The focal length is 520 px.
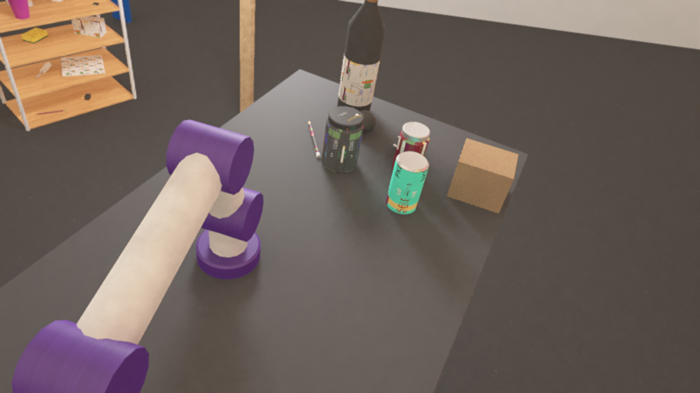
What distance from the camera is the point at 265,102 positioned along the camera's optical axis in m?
1.343

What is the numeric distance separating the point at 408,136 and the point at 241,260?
45.2 cm

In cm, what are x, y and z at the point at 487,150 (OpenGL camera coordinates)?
(30.2, 10.0, -113.7)

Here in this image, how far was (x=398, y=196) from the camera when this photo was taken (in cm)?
105.9

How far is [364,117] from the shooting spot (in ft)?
4.129

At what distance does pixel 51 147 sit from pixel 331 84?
169.1 centimetres

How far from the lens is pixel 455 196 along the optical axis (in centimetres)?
114.9

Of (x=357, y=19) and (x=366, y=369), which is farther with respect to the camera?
(x=357, y=19)

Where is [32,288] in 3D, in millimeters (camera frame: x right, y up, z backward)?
(-511, -148, -837)

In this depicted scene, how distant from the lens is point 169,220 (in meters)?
0.625

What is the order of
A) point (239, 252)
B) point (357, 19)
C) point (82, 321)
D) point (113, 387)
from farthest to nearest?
point (357, 19), point (239, 252), point (82, 321), point (113, 387)

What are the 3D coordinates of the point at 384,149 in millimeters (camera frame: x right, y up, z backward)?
(84, 115, -1260)

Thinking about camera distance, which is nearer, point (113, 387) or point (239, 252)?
point (113, 387)

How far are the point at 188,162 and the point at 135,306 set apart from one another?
0.683 ft

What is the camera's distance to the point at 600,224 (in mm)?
2593

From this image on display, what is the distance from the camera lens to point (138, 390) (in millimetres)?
558

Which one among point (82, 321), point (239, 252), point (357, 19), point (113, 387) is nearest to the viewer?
point (113, 387)

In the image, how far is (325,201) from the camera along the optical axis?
3.573 feet

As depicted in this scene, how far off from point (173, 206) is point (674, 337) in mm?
2202

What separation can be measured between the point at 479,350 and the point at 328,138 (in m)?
1.200

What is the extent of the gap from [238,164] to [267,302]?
27.6 centimetres

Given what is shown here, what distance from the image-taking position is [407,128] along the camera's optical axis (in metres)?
1.131
